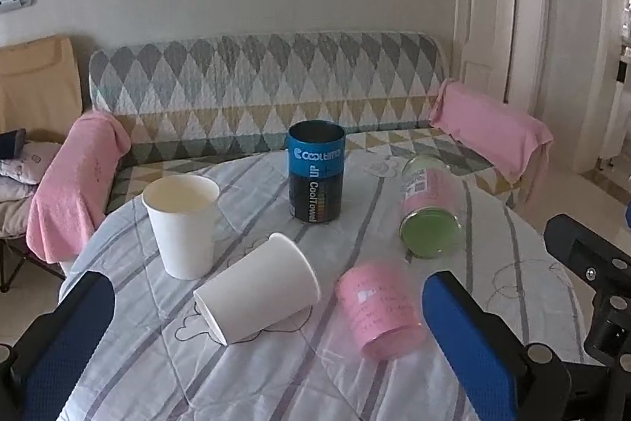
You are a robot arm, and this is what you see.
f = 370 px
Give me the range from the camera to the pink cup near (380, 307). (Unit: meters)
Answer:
0.253m.
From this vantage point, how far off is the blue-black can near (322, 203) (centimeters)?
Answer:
42.3cm.
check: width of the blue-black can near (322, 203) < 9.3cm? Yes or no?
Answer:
Yes.
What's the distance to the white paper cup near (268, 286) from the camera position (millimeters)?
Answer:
278mm.
